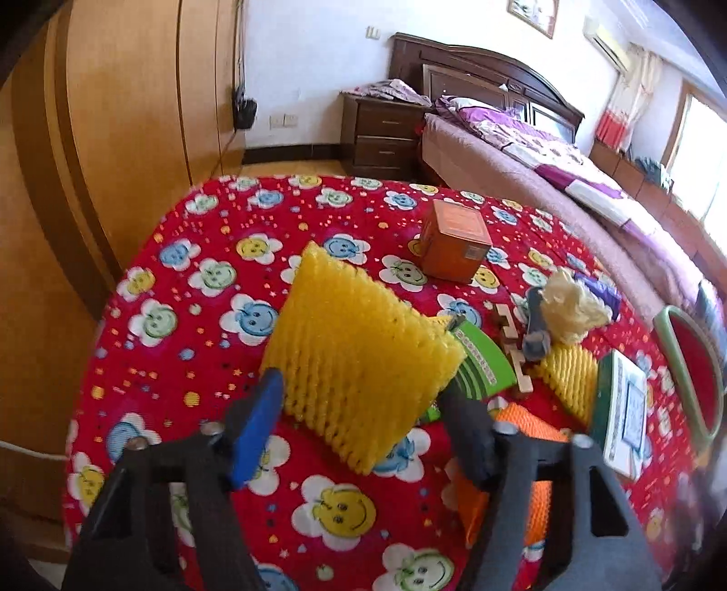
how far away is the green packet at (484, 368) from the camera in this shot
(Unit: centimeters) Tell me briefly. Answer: Depth: 14.4 centimetres.
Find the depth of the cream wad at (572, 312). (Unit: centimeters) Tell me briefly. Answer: 14.3 centimetres from the camera.
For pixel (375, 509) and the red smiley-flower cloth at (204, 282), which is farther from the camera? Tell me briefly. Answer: The red smiley-flower cloth at (204, 282) is farther.
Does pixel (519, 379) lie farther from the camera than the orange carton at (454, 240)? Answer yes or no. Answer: no
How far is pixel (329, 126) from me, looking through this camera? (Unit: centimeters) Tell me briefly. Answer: Approximately 155.5 centimetres.
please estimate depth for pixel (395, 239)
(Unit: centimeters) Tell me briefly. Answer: 24.5 centimetres.
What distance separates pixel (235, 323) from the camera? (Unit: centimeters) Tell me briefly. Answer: Around 16.7 centimetres.
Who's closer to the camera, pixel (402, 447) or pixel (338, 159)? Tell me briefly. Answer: I'd say pixel (402, 447).
